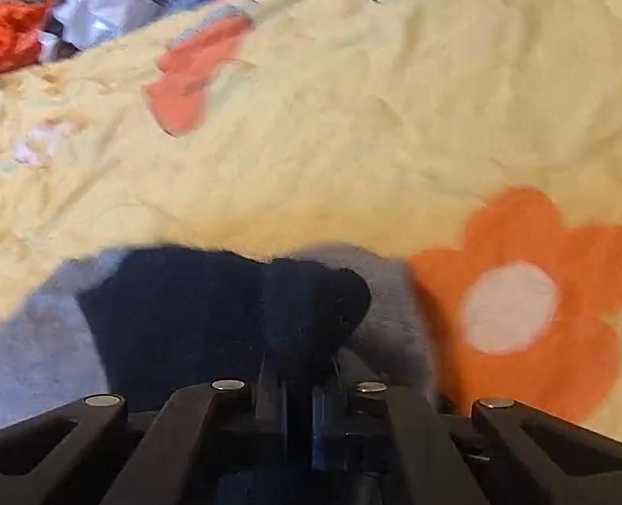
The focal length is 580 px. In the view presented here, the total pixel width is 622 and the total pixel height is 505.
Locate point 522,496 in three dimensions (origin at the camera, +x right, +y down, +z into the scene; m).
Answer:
(0.028, 0.033, 0.069)

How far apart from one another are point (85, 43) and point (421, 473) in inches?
29.14

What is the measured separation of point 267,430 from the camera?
0.293 ft

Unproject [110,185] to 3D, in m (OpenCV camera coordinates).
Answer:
(-0.130, -0.043, 0.359)

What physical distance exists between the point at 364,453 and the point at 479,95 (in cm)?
20.8

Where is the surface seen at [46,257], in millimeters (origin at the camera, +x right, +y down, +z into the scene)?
(-167, 4, 339)

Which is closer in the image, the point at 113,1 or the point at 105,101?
the point at 105,101

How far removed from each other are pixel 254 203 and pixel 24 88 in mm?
468

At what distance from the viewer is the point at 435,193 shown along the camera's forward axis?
22.9 cm

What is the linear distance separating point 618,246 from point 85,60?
546 millimetres

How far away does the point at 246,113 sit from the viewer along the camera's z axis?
337mm

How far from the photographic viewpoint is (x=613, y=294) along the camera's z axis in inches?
6.43

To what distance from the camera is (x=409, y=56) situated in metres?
0.297

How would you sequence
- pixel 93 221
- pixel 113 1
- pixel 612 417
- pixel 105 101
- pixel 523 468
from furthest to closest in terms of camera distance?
pixel 113 1, pixel 105 101, pixel 93 221, pixel 612 417, pixel 523 468

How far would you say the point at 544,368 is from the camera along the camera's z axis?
0.528 feet

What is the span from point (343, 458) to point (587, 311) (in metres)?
0.111

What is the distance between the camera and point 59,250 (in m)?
0.339

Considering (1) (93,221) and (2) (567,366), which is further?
(1) (93,221)

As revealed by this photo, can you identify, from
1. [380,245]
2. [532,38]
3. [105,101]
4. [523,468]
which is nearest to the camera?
[523,468]

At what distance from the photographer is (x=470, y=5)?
0.974 feet

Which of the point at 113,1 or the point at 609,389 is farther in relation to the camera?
the point at 113,1

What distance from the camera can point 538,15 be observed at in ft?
0.866

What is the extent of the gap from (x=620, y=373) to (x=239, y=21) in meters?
0.381
